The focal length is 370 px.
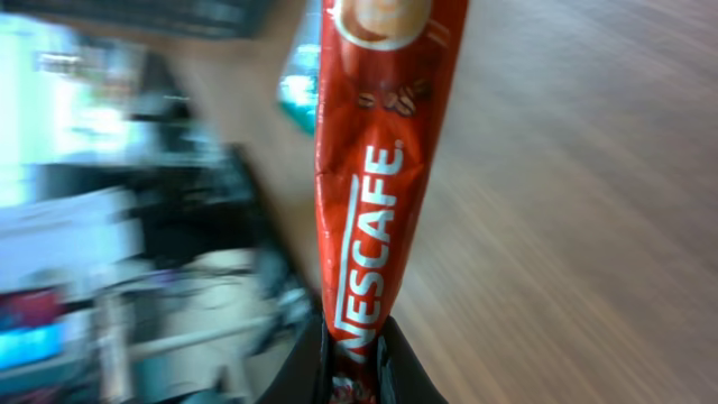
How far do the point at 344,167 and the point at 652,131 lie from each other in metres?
0.203

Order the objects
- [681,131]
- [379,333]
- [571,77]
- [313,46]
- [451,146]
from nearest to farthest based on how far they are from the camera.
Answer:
[379,333] < [681,131] < [571,77] < [451,146] < [313,46]

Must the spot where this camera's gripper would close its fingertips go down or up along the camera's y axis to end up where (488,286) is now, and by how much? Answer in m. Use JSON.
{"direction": "down", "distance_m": 0.025}

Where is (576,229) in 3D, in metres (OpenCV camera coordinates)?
(0.131, 0.017, 0.215)

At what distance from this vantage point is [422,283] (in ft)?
0.980

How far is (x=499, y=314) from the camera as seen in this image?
0.250m

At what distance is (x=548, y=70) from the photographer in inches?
8.88

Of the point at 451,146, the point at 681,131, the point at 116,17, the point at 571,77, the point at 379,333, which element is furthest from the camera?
the point at 116,17

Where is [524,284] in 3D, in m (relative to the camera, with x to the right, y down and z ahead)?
(0.111, 0.055, 0.237)

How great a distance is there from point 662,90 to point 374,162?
20.5cm

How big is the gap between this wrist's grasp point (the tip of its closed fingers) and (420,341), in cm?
22.8

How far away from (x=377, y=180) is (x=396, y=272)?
0.061ft

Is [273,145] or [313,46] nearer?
[313,46]

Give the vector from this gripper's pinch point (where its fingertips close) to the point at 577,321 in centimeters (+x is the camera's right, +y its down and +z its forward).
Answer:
(13.2, 3.7, 12.0)

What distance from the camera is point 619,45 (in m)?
0.198

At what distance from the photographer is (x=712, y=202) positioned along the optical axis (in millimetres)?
171

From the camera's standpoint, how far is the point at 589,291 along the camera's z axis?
209mm

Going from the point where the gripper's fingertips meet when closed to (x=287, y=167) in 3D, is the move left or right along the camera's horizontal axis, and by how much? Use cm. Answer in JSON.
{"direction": "left", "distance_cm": 8.4}

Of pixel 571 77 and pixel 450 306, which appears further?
pixel 450 306

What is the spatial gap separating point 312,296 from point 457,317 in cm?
18.9

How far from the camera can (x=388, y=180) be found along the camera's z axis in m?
0.061

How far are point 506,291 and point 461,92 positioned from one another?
14.6 centimetres

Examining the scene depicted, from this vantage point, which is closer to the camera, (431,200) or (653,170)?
(653,170)

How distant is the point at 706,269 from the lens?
173 mm

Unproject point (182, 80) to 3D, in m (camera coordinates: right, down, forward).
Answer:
(-0.364, -0.254, 0.761)

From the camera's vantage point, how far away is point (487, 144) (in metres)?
0.256

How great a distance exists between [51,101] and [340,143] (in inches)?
107.10
